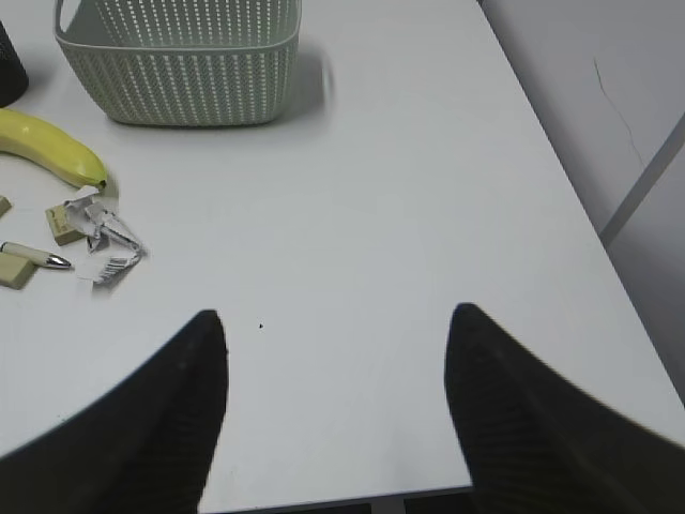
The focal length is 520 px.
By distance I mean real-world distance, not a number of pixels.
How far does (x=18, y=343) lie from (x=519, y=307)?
35.3 cm

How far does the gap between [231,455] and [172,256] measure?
16.1cm

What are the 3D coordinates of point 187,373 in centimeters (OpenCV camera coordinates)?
(-2.7, 2.3, 9.1)

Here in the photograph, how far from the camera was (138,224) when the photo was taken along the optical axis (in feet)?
1.40

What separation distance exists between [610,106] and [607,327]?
191 mm

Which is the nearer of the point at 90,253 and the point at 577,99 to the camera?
the point at 90,253

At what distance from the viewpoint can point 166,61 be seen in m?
0.43

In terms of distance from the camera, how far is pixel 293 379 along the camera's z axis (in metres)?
0.35

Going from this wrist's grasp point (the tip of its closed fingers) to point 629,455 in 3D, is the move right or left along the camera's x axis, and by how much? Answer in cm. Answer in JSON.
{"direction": "right", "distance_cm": 3.7}

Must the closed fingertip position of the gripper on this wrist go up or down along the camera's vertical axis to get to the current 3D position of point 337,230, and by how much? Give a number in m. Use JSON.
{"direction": "up", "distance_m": 0.031}

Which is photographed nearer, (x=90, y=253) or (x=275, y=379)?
(x=275, y=379)

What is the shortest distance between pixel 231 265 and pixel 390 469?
18.6 centimetres

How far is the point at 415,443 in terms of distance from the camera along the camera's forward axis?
32.8 cm

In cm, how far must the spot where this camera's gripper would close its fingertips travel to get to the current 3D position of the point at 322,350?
24.9

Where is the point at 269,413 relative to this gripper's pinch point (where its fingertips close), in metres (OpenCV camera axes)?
(-0.047, 0.087, 0.215)

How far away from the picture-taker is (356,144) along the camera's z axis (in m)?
0.49

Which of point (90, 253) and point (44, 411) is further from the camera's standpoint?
point (90, 253)

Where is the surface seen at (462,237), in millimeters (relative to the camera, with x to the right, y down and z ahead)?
(96, 0, 429)

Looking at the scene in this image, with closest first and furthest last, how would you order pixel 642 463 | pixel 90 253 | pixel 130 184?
pixel 642 463, pixel 90 253, pixel 130 184

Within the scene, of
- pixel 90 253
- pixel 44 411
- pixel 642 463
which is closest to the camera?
pixel 642 463

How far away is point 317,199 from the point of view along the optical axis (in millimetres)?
450

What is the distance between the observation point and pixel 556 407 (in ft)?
0.26

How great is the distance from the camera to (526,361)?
0.306 ft

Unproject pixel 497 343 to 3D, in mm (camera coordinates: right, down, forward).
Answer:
(28, 20, 99)

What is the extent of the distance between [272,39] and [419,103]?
17.2 centimetres

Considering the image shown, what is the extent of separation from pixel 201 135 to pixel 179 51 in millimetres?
90

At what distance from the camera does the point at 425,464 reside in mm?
321
